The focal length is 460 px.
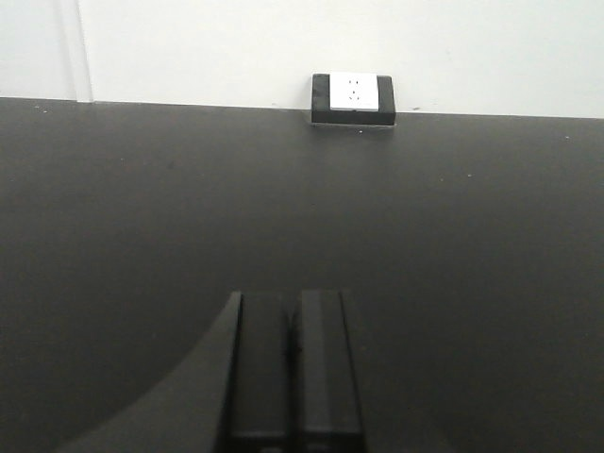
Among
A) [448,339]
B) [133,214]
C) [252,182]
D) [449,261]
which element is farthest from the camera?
[252,182]

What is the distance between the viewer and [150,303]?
0.366 m

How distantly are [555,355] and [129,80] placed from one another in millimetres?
810

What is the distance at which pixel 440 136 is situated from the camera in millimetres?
771

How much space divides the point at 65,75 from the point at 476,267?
0.795 m

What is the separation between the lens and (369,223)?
497 millimetres

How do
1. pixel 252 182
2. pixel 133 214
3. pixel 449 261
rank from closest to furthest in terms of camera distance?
1. pixel 449 261
2. pixel 133 214
3. pixel 252 182

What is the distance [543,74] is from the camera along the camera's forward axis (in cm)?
86.0

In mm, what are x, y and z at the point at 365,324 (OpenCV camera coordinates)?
(57, 88, 351)

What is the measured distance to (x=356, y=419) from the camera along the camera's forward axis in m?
0.074

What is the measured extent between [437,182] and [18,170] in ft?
1.745

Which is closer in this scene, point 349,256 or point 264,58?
point 349,256

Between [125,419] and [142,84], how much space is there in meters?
0.890

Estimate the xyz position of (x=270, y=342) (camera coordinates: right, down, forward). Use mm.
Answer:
(-4, 27, 94)

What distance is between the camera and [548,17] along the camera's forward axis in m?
0.810

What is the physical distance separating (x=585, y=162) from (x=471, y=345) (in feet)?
1.594

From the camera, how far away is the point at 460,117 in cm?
87.5

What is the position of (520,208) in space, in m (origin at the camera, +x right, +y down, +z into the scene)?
(0.265, 0.001, 0.539)

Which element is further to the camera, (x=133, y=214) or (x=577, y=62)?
(x=577, y=62)

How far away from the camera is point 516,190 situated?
58.8cm

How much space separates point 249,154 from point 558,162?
1.466 feet

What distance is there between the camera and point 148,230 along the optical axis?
0.468 metres

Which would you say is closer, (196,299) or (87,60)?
(196,299)
